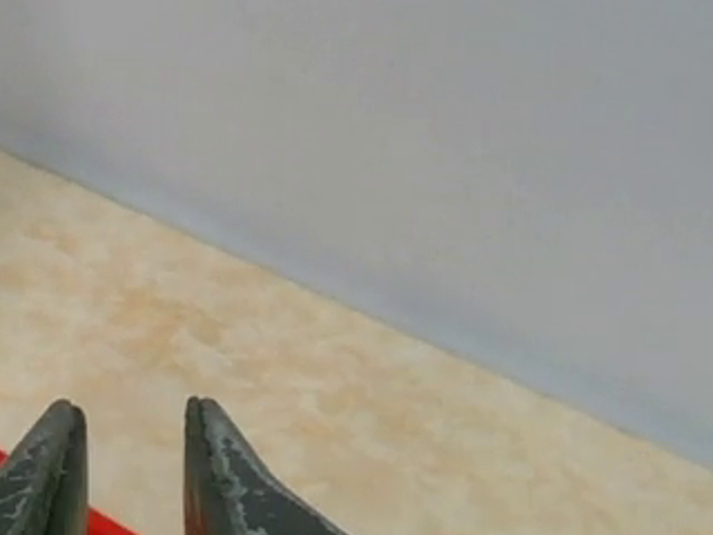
From this vantage point, how far off is the spot at pixel <691, 366>? Roughly is fine. Spell it out. sixty-nine centimetres
Determine whether the spot at pixel <321, 395> is located at a distance greater than 100 centimetres from the camera. nope
How far does the camera sit from the spot at pixel <317, 293>? Roughly is fine. Spell it out. seventy-two centimetres
How long would a straight line from the spot at pixel <99, 409> to the spot at pixel <148, 266> be? Roughly is fine. Spell it out. fourteen centimetres
Give the depth of the spot at pixel <148, 266> relative to the camera. Roughly is fine. Spell it out. sixty-nine centimetres
Let me check the distance from the spot at pixel <21, 14> to the spot at pixel <159, 409>. Roughly is fine. Spell it out. thirty-one centimetres
Answer this for the image: the spot at pixel <21, 14> closer to the camera than the spot at pixel <99, 409>? nope
